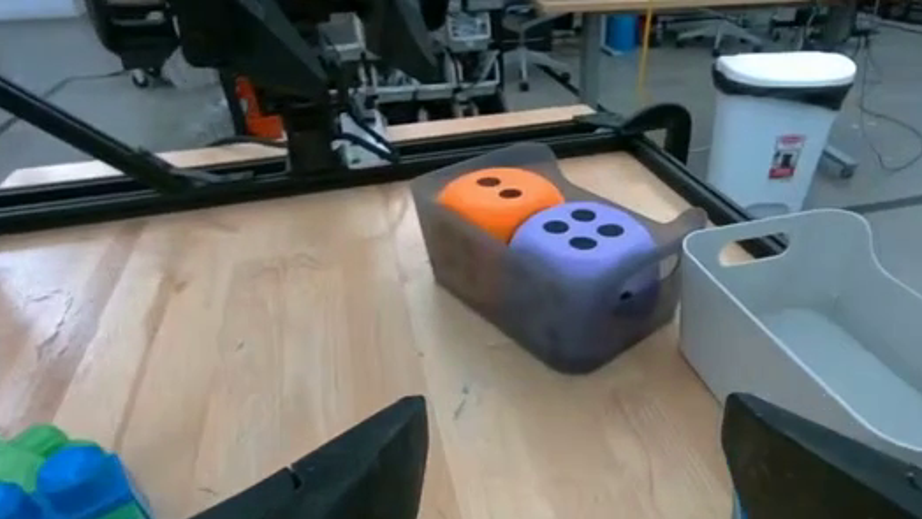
Prompt: Measured horizontally, which side edge of the photo is a longer distance from the small blue plastic brick at (x=83, y=486): left or right?
Response: right

Prompt: Suppose a hand presses on the camera-view right side of the small blue plastic brick at (x=83, y=486) and shoves it sideways; will the small blue plastic brick at (x=83, y=486) go toward the gripper or away from the gripper?
Response: away from the gripper

